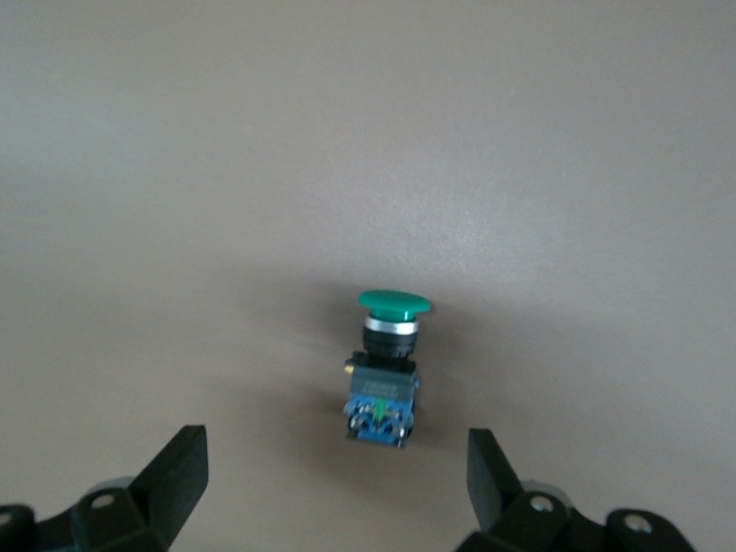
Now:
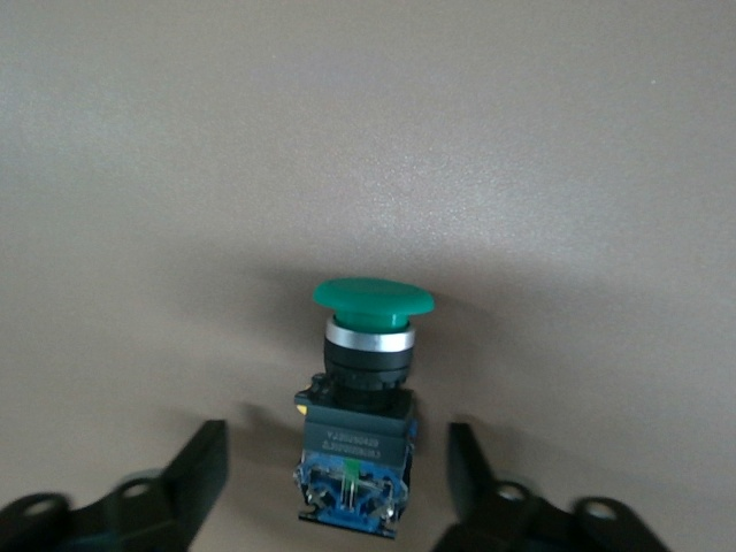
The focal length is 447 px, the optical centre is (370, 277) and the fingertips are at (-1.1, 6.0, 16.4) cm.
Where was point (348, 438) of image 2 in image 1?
[378, 386]
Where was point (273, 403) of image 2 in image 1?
[316, 375]
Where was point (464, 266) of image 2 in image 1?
[459, 287]
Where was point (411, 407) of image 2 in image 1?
[415, 369]
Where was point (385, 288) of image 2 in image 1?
[400, 295]
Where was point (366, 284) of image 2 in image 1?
[388, 293]
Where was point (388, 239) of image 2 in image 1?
[401, 266]
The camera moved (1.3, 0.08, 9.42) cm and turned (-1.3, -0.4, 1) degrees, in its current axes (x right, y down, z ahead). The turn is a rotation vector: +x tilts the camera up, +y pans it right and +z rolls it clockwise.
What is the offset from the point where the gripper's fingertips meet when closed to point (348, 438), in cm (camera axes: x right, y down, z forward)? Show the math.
In image 1: (378, 386)
Lens distortion: small
Without the rotation = (378, 386) rotated by (1.3, 0.4, -1) degrees = (383, 375)
Parallax in y = 375 - 438 = -63 px
Pixels from centre = 375 - 277 = 98 px
Depth = (focal length * move down - pixels from centre * move ahead) / parallax = (447 * 0.08 - 98 * 9.42) / (-63) = (35.76 - 923.16) / (-63) = -887.4 / (-63) = 14.1 cm
Right of the camera = (x - centre x) * depth / focal length = (348 - 370) * 14.1 / 447 = -0.7 cm
Down from the camera = (y - centre y) * depth / focal length = (438 - 277) * 14.1 / 447 = 5.1 cm
Offset = (right, down, depth) - fingertips = (-0.7, 5.1, 14.1) - (-1.1, 6.0, 16.4) = (0.4, -0.9, -2.3) cm
Between the fingers? maybe
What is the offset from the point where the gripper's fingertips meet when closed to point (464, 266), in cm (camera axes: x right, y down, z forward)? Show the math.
In image 1: (459, 287)
Lens distortion: small
Without the rotation = (459, 287) rotated by (1.3, 0.4, -1) degrees = (462, 275)
Parallax in y = 275 - 266 = 9 px, too small to triangulate
Estimated depth ~ 16.0 cm
Right of the camera = (x - centre x) * depth / focal length = (464 - 370) * 16.0 / 447 = 3.4 cm
Down from the camera = (y - centre y) * depth / focal length = (266 - 277) * 16.0 / 447 = -0.4 cm
Offset = (right, down, depth) - fingertips = (3.4, -0.4, 16.0) - (-1.1, 6.0, 16.4) = (4.5, -6.4, -0.4) cm
Between the fingers? no
